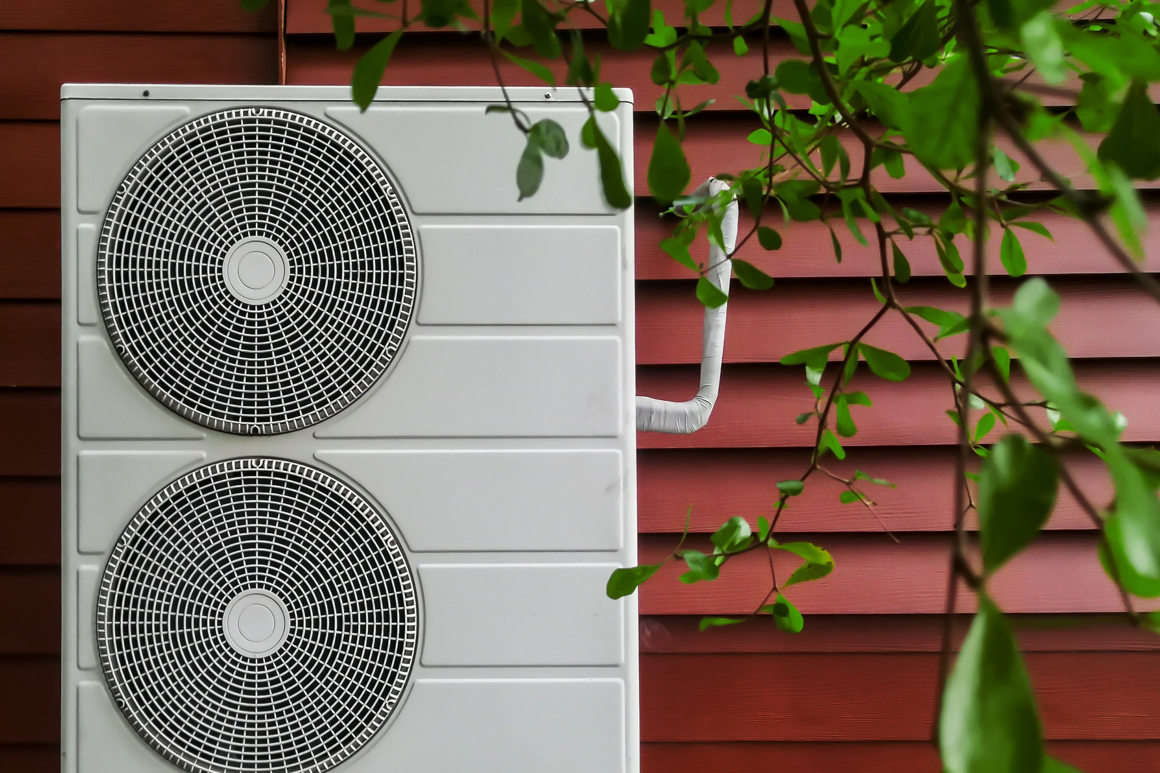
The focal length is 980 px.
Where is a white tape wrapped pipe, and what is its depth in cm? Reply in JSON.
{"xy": [711, 339], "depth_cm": 196.4}
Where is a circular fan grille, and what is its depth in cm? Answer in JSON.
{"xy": [256, 621], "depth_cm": 152.4}
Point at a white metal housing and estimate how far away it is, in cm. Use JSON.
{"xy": [344, 450], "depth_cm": 157.1}
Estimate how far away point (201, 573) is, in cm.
152.9
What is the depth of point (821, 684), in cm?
228.8
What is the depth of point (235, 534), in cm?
153.5
